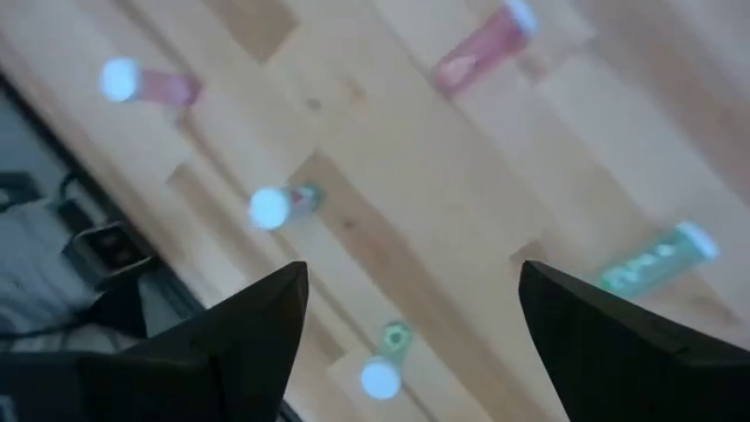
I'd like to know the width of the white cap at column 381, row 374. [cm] 2.5 cm or so.
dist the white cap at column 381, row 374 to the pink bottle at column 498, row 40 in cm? Somewhere around 22.6 cm.
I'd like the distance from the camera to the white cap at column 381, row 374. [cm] It's 24.1 cm away.
